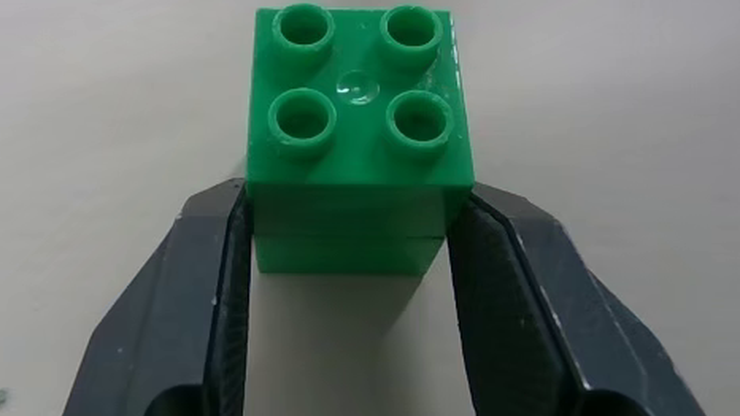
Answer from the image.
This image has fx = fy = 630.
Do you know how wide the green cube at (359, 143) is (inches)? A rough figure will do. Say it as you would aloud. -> One inch
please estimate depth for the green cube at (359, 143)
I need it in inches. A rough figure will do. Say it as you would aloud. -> Three inches
